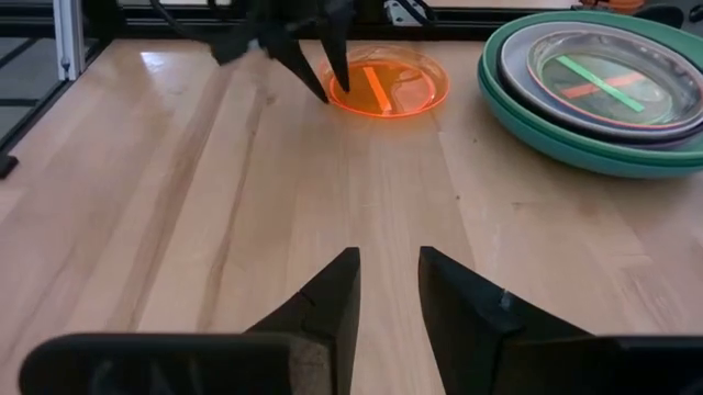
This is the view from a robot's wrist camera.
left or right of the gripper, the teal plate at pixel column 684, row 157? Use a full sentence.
Relative to the gripper, the teal plate at pixel column 684, row 157 is on the right.
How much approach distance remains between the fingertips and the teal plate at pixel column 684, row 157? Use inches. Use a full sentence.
In the pointing direction, the distance still to close between the jaws and the teal plate at pixel column 684, row 157 is 6.8 in.
